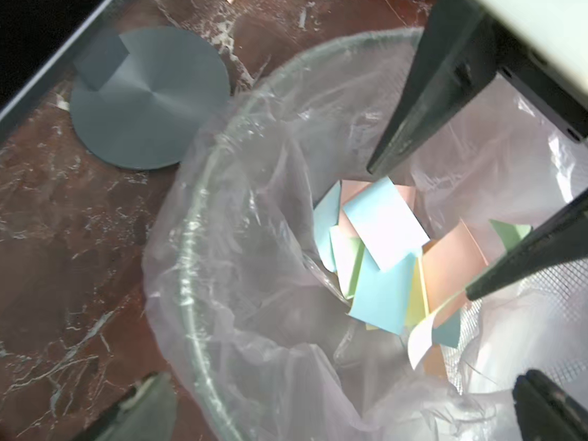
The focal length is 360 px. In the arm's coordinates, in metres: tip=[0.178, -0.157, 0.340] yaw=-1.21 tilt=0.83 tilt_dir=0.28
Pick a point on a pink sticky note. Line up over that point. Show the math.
Pink sticky note: pixel (352, 188)
Going straight down, the gripper lands at: (318, 337)
Error right in the picture ≈ 0.028 m
Error up in the picture ≈ 0.128 m
Picture right, in the arm's axes = (cos(yaw), sin(yaw)) = (cos(-1.21), sin(-1.21)) = (0.353, -0.936)
Picture up, in the arm's axes = (-sin(yaw), cos(yaw)) = (0.936, 0.353)
Move = error right * picture right + error up * picture up = 0.028 * (0.353, -0.936) + 0.128 * (0.936, 0.353) = (0.130, 0.019) m
New position = tip + move = (0.178, -0.157) + (0.130, 0.019) = (0.308, -0.138) m
Distance to move = sqrt(0.130^2 + 0.019^2) = 0.131 m
Lined up before the move (within 0.02 m)? 0.131 >= 0.02, so no
